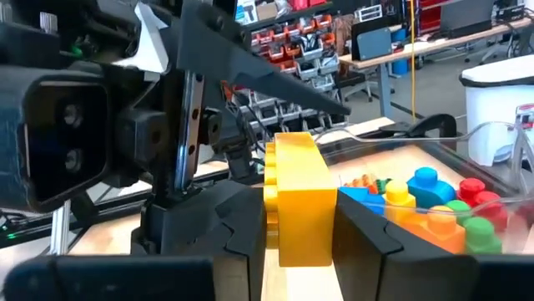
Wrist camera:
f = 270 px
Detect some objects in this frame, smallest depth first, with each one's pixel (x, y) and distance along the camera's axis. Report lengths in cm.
green toy block: [481, 237]; 27.2 cm
orange toy block: [442, 230]; 28.3 cm
red toy block: [498, 219]; 28.6 cm
green toy block: [462, 209]; 30.4 cm
orange toy block: [400, 205]; 33.0 cm
wooden desk: [279, 283]; 33.2 cm
red toy block: [469, 187]; 33.7 cm
blue toy block: [429, 191]; 34.4 cm
clear plastic bin: [430, 188]; 34.7 cm
white trash can: [503, 91]; 153.8 cm
wooden desk: [420, 48]; 187.4 cm
clear plastic bin: [314, 54]; 198.2 cm
clear plastic bin: [327, 65]; 200.3 cm
clear plastic bin: [307, 74]; 204.3 cm
clear plastic bin: [321, 84]; 205.6 cm

